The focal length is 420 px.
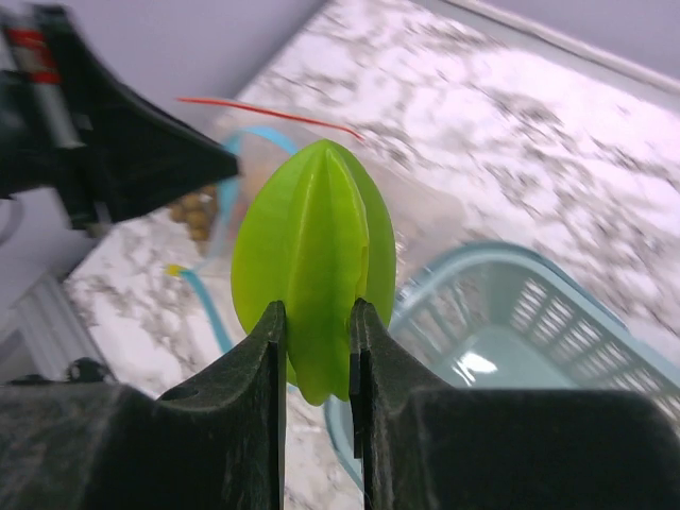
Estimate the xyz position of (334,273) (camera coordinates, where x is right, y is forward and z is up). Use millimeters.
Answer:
(-2, 133, -5)

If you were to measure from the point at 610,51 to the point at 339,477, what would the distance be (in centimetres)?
59.4

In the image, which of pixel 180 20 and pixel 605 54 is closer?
pixel 605 54

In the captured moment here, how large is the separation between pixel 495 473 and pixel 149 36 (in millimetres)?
684

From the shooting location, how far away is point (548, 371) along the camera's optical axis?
41.3 centimetres

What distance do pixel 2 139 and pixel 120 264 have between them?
0.50m

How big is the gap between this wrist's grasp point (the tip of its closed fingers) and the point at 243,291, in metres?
0.03

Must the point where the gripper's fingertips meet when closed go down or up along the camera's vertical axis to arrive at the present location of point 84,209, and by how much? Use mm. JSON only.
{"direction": "up", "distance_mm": 42}

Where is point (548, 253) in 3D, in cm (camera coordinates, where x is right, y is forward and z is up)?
(22.4, 45.1, 0.4)

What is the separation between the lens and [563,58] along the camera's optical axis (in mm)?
530

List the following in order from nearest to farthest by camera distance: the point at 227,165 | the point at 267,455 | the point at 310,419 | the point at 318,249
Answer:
the point at 267,455, the point at 318,249, the point at 227,165, the point at 310,419

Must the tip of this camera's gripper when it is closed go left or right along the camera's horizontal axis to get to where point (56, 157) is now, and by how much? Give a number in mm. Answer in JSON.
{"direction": "left", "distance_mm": 126}

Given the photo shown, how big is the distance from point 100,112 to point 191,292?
409mm

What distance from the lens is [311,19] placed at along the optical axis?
0.69 metres

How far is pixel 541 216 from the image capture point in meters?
0.47

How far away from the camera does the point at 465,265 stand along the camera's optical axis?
30.3cm

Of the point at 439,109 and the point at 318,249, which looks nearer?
the point at 318,249

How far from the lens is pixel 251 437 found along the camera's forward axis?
7.5 centimetres

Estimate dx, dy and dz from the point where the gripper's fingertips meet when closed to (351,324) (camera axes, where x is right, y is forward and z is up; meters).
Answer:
(0.010, -0.022, -0.002)

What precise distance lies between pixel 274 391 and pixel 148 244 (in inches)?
23.94

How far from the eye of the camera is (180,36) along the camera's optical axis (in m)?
0.60

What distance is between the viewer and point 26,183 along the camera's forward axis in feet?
0.65

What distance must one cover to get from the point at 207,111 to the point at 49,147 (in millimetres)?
550

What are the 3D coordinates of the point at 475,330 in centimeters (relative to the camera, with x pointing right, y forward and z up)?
(14.0, 43.8, -7.8)

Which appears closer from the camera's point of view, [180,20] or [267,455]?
[267,455]

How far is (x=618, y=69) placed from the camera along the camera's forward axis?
50.2 centimetres

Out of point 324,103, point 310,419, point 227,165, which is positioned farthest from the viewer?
point 324,103
